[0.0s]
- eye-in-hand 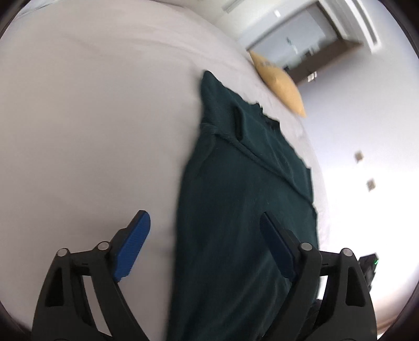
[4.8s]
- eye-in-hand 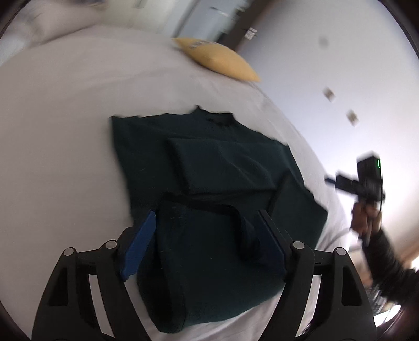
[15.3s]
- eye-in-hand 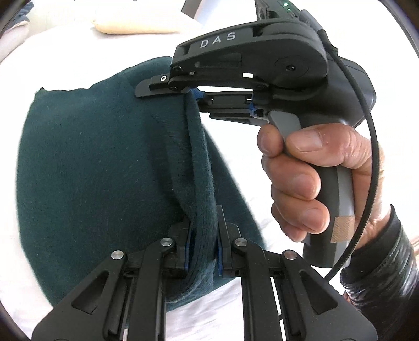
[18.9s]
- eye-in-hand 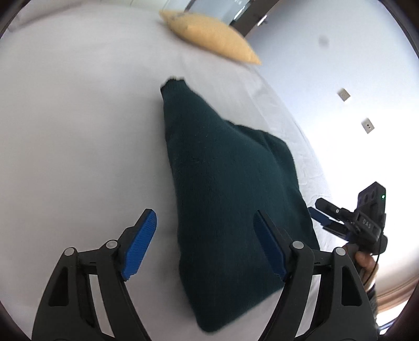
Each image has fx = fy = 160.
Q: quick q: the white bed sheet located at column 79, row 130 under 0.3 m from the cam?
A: Yes.
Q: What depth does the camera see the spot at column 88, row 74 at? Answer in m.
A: Around 0.173 m.
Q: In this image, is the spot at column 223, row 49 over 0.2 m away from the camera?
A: Yes.
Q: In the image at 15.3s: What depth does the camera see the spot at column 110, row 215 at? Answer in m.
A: Around 0.131 m.
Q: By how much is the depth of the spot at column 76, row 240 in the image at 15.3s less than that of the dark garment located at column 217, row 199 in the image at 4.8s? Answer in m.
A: 0.118 m.
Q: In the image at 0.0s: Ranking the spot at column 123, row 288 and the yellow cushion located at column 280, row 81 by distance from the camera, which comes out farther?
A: The yellow cushion located at column 280, row 81.
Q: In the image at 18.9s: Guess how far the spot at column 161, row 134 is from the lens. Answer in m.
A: Around 0.195 m.
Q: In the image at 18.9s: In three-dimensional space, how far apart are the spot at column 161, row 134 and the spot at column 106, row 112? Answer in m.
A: Around 0.079 m.
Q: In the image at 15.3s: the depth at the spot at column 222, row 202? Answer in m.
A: Around 0.143 m.
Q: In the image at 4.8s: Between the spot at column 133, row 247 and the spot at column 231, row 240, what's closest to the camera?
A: The spot at column 133, row 247.
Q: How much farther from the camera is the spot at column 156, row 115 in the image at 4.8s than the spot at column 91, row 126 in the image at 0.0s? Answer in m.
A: 0.165 m.
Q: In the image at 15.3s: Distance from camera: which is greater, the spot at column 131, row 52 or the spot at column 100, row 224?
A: The spot at column 131, row 52.
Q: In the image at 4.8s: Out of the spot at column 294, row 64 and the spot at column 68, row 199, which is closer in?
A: The spot at column 68, row 199.
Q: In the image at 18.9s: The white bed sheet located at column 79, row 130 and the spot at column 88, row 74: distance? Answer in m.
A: Around 0.124 m.
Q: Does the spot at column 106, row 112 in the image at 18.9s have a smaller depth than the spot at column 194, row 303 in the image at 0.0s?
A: No.
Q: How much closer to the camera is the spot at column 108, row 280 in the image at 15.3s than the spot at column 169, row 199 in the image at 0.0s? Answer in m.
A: 0.109 m.
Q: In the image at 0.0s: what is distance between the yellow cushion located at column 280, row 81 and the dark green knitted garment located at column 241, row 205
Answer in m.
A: Around 0.747 m.
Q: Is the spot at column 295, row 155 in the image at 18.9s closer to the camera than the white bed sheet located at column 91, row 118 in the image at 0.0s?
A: No.
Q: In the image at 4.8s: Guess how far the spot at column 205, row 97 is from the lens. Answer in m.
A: Around 0.447 m.
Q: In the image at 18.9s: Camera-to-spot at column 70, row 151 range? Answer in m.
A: Around 0.123 m.
